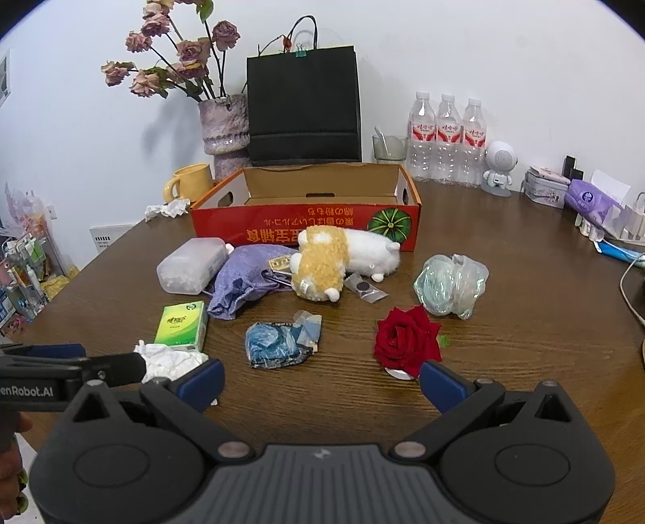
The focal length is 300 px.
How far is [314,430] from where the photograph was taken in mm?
210

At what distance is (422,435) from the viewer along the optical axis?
61mm

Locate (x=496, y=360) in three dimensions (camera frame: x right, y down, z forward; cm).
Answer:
(16.5, 6.7, 24.8)

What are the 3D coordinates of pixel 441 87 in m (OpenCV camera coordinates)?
(0.282, -0.486, 0.557)

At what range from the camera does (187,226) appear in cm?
53.2

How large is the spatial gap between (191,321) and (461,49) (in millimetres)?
782

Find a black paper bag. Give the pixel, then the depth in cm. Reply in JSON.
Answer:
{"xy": [304, 109], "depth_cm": 57.0}

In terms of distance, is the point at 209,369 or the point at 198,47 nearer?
the point at 209,369

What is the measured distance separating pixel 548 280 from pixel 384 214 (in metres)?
0.257

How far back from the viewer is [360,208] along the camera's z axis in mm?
370

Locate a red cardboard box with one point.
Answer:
(305, 221)

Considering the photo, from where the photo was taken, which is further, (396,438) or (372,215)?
(372,215)

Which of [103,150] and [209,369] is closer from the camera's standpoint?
[209,369]

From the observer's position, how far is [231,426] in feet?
0.701

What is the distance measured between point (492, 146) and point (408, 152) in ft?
0.692

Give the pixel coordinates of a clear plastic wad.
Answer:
(452,284)

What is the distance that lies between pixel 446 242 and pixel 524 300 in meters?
0.157

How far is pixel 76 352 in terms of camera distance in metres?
0.183

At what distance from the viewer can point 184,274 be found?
333 millimetres

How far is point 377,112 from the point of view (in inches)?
25.10
